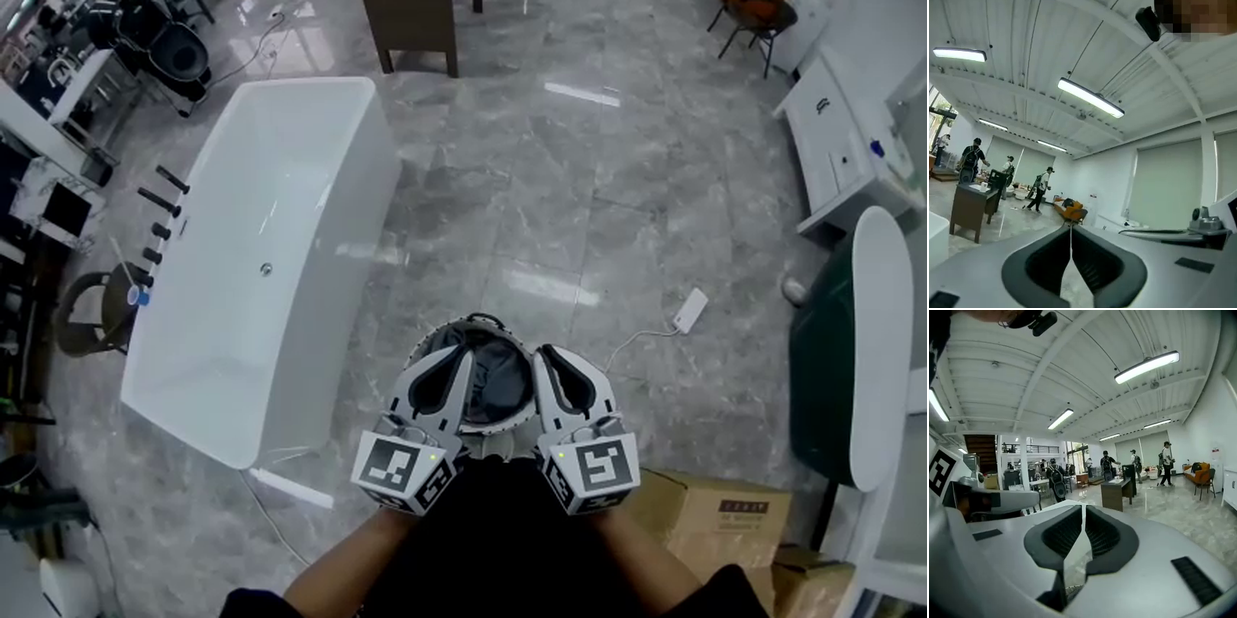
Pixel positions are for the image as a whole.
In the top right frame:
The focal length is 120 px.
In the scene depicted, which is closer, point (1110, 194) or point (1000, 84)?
point (1000, 84)

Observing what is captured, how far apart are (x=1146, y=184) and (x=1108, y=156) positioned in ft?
5.397

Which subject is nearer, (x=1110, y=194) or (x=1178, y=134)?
(x=1178, y=134)

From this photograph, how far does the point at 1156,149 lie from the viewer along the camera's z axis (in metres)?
2.661

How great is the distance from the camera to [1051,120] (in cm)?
349.3

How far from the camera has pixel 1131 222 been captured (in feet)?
6.961

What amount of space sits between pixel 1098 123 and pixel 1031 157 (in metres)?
3.218

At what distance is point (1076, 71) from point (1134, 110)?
52.80 inches

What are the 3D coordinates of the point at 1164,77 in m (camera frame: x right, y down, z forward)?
(1.209, -1.134, 1.447)

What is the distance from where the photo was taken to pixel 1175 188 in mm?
1969

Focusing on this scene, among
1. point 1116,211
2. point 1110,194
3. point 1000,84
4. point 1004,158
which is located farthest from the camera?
point 1004,158

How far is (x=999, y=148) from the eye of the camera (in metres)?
4.208

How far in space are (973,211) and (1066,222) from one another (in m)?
2.884

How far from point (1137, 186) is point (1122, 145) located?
1366mm

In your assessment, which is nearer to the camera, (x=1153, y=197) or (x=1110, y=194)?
(x=1153, y=197)

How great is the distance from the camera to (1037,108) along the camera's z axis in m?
3.017

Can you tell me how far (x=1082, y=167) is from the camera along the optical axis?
511.5cm

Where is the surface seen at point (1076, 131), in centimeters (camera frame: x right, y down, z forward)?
(-20.8, -72.5, 382.0)

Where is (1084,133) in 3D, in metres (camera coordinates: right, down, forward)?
(0.067, -0.665, 3.791)

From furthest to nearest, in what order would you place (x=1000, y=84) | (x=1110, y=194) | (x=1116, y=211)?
1. (x=1110, y=194)
2. (x=1116, y=211)
3. (x=1000, y=84)

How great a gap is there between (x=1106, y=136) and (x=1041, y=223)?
312.5 cm

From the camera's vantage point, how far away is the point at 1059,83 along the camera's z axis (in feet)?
5.381

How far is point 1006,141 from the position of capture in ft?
14.184
